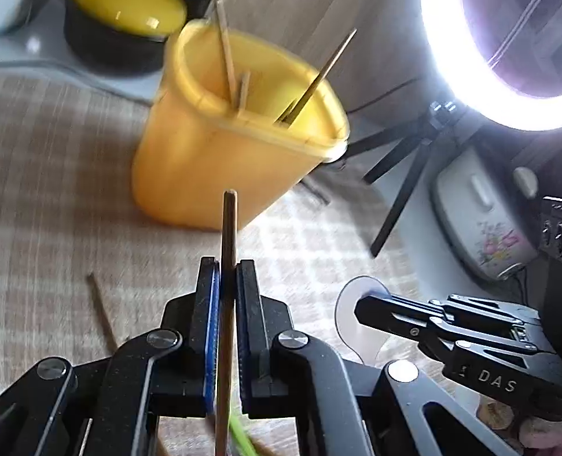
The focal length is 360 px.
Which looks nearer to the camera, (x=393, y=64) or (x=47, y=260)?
(x=47, y=260)

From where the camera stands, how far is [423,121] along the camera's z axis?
377 millimetres

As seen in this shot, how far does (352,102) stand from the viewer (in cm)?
65.7

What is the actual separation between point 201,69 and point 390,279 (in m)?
0.350

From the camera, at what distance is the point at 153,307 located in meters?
0.265

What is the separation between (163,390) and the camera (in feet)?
0.220

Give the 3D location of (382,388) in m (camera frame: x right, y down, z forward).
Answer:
(0.023, 0.036, 0.071)

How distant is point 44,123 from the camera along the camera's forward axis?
0.898ft

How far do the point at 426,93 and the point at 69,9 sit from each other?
0.700 meters

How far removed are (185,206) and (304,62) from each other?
0.380 m

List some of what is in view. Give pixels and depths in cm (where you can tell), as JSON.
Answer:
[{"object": "yellow-lidded black pot", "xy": [119, 16], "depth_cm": 28.9}, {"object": "ring light", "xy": [524, 10]}, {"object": "wooden chopstick", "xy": [226, 230]}, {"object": "yellow bin", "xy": [223, 155], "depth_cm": 23.0}]

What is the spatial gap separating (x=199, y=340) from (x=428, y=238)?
0.574m

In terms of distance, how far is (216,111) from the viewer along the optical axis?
0.646 ft

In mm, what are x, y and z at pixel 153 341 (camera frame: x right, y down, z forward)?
(-28, 27, 75)

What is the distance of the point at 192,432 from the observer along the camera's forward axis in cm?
22.9

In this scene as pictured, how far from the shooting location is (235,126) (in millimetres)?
205

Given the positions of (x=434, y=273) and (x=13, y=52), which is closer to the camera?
(x=13, y=52)

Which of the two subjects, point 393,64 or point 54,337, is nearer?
point 54,337
